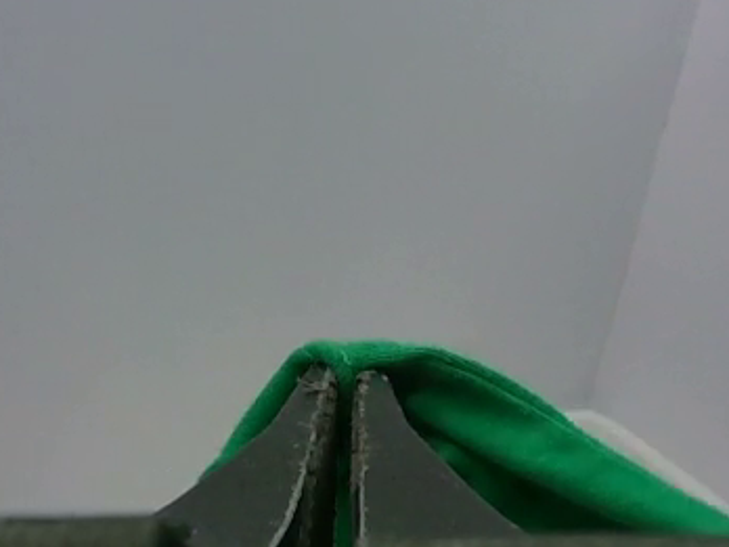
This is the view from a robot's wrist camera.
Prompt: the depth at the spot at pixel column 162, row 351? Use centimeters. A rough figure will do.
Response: 80

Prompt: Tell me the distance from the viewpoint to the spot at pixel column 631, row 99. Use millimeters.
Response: 997

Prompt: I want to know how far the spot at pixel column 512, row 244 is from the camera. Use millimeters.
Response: 982

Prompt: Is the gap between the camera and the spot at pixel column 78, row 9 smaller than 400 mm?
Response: no

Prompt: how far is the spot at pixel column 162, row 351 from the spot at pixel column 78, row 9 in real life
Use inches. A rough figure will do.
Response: 13

